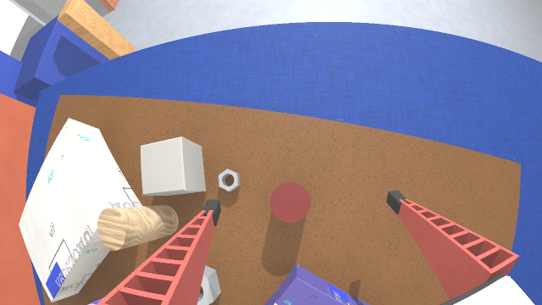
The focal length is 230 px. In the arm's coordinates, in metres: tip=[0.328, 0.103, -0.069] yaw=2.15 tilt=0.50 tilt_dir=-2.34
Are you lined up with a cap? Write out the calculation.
Cap: at (290, 202)
Where the gripper would land: (307, 201)
Offset right in the picture ≈ -0.012 m
Offset up in the picture ≈ 0.000 m
Picture right, in the arm's axes = (cos(yaw), sin(yaw)) = (cos(2.15), sin(2.15)) = (-0.547, 0.837)
Picture up, in the arm's axes = (-sin(yaw), cos(yaw)) = (-0.837, -0.547)
Move = offset right × picture right + offset up × picture up = -0.012 × (-0.547, 0.837) + 0.000 × (-0.837, -0.547) = (0.007, -0.010) m
Goal = tip + move = (0.328, 0.103) + (0.007, -0.010) = (0.335, 0.093) m
Length of the move = √(0.007² + (-0.010)²) = 0.012 m
Lined up (within 0.02 m)? 0.012 < 0.02, so yes
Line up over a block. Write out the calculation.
Block: at (172, 168)
Where the gripper would land: (307, 201)
Offset right in the picture ≈ -0.096 m
Offset up in the picture ≈ 0.026 m
Picture right, in the arm's axes = (cos(yaw), sin(yaw)) = (cos(2.15), sin(2.15)) = (-0.547, 0.837)
Picture up, in the arm's axes = (-sin(yaw), cos(yaw)) = (-0.837, -0.547)
Move = offset right × picture right + offset up × picture up = -0.096 × (-0.547, 0.837) + 0.026 × (-0.837, -0.547) = (0.031, -0.095) m
Goal = tip + move = (0.328, 0.103) + (0.031, -0.095) = (0.359, 0.008) m
Length of the move = √(0.031² + (-0.095)²) = 0.100 m
Lined up already (within 0.02 m)? 0.100 ≥ 0.02, so no
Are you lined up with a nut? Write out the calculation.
Nut: at (224, 176)
Where the gripper would land: (307, 201)
Offset right in the picture ≈ -0.066 m
Offset up in the picture ≈ 0.021 m
Picture right, in the arm's axes = (cos(yaw), sin(yaw)) = (cos(2.15), sin(2.15)) = (-0.547, 0.837)
Picture up, in the arm's axes = (-sin(yaw), cos(yaw)) = (-0.837, -0.547)
Move = offset right × picture right + offset up × picture up = -0.066 × (-0.547, 0.837) + 0.021 × (-0.837, -0.547) = (0.019, -0.067) m
Goal = tip + move = (0.328, 0.103) + (0.019, -0.067) = (0.347, 0.036) m
Length of the move = √(0.019² + (-0.067)²) = 0.070 m
Lined up (within 0.02 m)? 0.070 ≥ 0.02, so no
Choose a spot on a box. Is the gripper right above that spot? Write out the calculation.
Box: at (72, 208)
Where the gripper would land: (307, 201)
Offset right in the picture ≈ -0.210 m
Offset up in the picture ≈ -0.012 m
Picture right, in the arm's axes = (cos(yaw), sin(yaw)) = (cos(2.15), sin(2.15)) = (-0.547, 0.837)
Picture up, in the arm's axes = (-sin(yaw), cos(yaw)) = (-0.837, -0.547)
Move = offset right × picture right + offset up × picture up = -0.210 × (-0.547, 0.837) + (-0.012) × (-0.837, -0.547) = (0.125, -0.169) m
Goal = tip + move = (0.328, 0.103) + (0.125, -0.169) = (0.453, -0.066) m
Length of the move = √(0.125² + (-0.169)²) = 0.210 m
Lined up (within 0.02 m)? 0.210 ≥ 0.02, so no
